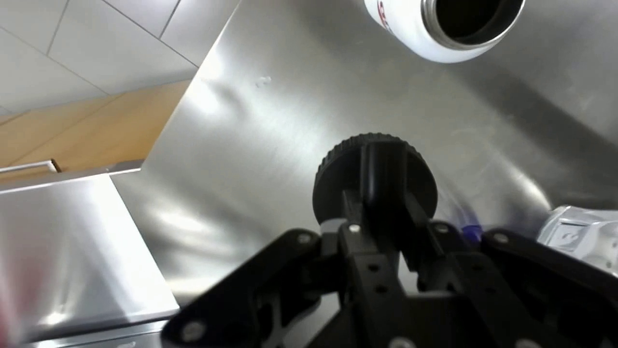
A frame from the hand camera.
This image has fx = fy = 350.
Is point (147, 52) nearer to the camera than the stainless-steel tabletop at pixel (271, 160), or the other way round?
stainless-steel tabletop at pixel (271, 160)
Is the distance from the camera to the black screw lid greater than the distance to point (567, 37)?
no
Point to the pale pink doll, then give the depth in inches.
not in frame
